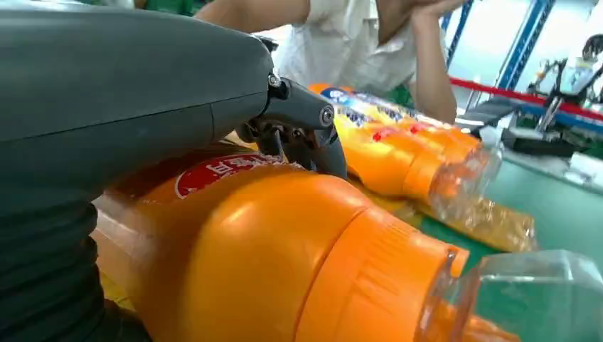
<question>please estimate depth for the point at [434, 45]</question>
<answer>about 0.526 meters</answer>
